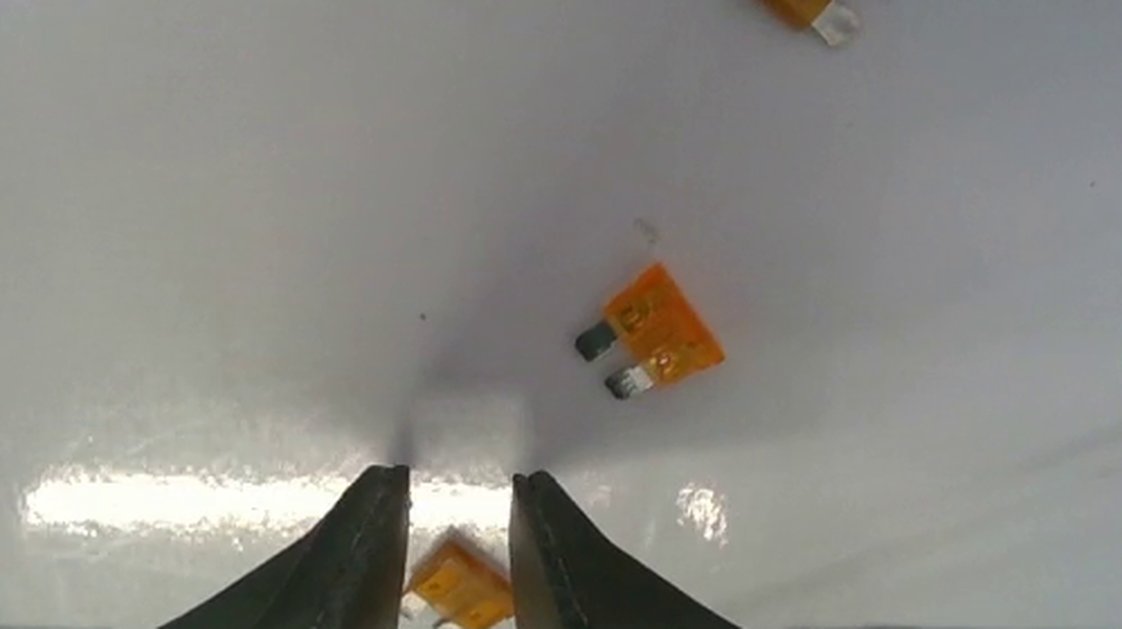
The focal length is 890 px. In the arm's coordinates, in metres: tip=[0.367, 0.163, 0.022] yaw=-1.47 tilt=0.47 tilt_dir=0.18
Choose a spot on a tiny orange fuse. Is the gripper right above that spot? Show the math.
Tiny orange fuse: pixel (650, 317)
Spot straight below the gripper: (444, 464)
Gap right in the image ≈ 0.034 m
Gap up in the image ≈ 0.029 m
Image right, in the arm's axes = (cos(yaw), sin(yaw)) = (cos(-1.47), sin(-1.47)) = (0.101, -0.995)
Image up, in the arm's axes = (-sin(yaw), cos(yaw)) = (0.995, 0.101)
Move = gap right × image right + gap up × image up = 0.034 × (0.101, -0.995) + 0.029 × (0.995, 0.101) = (0.032, -0.031) m
Goal = tip + move = (0.367, 0.163) + (0.032, -0.031) = (0.399, 0.132) m
Length of the move = √(0.032² + (-0.031)²) = 0.045 m
Lined up (within 0.02 m)? 0.045 ≥ 0.02, so no
